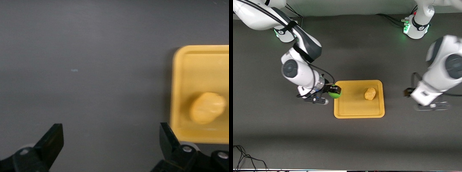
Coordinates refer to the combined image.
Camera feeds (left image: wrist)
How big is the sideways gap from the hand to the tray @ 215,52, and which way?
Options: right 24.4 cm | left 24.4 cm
right 24.4 cm
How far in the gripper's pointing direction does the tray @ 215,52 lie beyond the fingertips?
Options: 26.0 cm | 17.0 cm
26.0 cm
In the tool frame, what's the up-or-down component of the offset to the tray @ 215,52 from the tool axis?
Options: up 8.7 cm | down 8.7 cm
up 8.7 cm
